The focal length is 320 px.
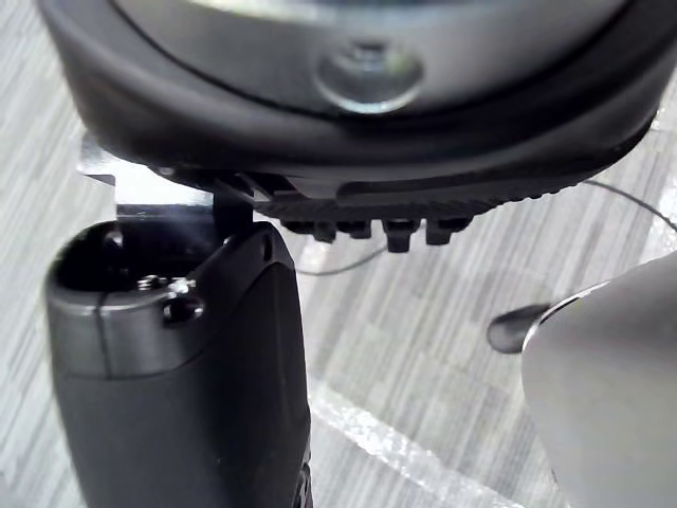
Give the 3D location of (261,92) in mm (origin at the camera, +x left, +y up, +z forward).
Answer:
(13, 25, 48)

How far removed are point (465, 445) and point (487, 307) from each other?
0.26 meters

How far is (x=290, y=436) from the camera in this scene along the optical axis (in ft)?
0.26

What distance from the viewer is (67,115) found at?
100.7 centimetres

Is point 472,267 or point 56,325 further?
point 472,267

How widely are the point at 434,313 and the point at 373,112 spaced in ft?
2.00

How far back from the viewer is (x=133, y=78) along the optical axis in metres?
0.04

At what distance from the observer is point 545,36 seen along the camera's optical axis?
1.65 inches

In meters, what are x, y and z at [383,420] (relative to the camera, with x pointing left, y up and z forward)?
(-0.078, -0.324, 0.643)

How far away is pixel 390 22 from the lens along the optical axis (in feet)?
0.14

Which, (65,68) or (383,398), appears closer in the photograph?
(65,68)

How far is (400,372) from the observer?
636mm

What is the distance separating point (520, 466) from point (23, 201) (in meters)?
1.54

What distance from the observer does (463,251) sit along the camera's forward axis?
64.2 centimetres

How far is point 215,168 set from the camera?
0.06 m

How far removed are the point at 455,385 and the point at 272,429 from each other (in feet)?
2.00

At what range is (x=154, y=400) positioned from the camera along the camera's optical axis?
0.05 metres

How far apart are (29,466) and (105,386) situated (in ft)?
4.31

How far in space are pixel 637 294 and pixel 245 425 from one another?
18.4cm

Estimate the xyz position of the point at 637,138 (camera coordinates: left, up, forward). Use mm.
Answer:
(-56, 23, 61)

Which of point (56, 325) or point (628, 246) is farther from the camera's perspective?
point (628, 246)
